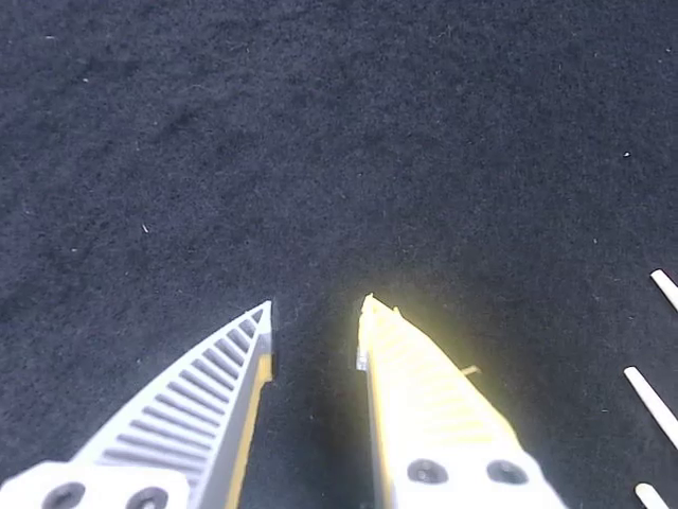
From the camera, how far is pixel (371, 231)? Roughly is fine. 17 cm.
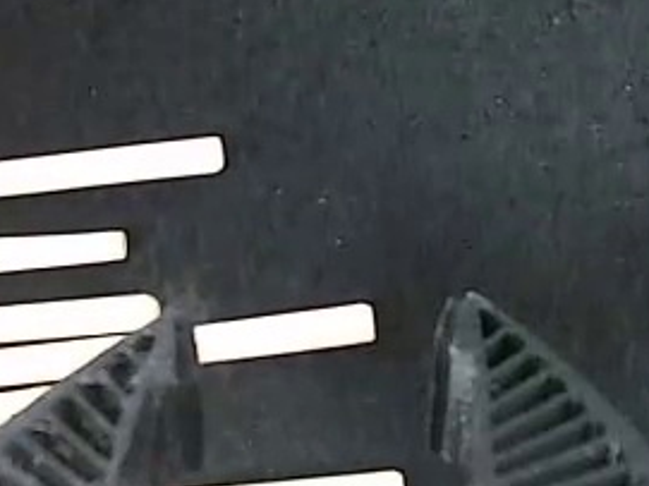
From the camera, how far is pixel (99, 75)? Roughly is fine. 18 cm.
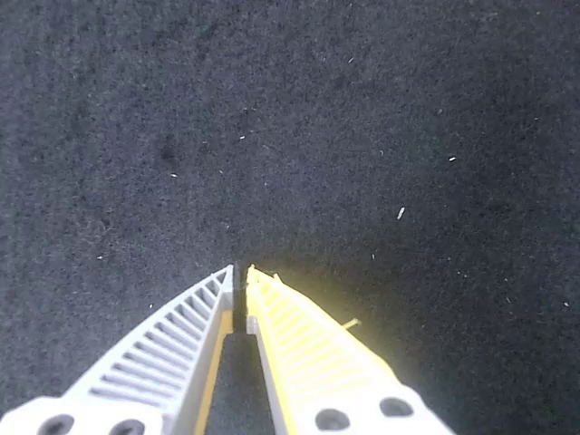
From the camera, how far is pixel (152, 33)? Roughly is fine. 14 cm.
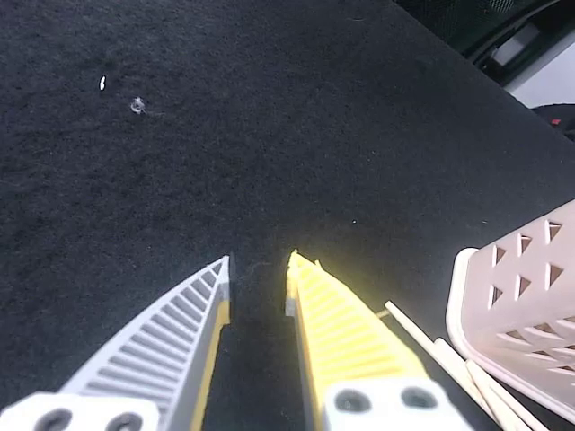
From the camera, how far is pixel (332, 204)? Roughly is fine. 23 cm.
